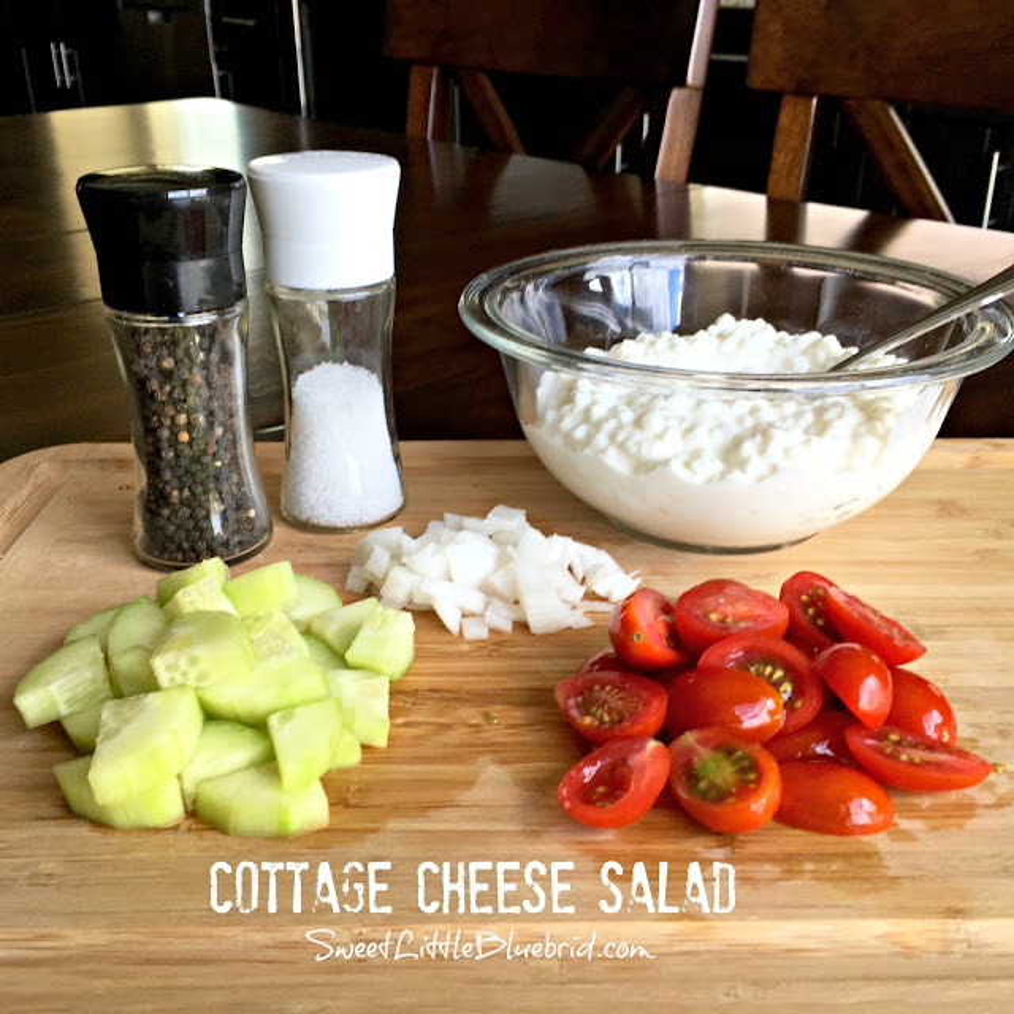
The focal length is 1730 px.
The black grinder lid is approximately 0.053 m in width.
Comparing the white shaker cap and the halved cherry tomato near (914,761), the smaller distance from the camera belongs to the halved cherry tomato.
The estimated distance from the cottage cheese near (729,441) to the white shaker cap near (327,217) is 0.157 m.
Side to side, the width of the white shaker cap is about 0.056 m.
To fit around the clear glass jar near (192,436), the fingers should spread 0.040 m.
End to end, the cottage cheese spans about 0.139 m.
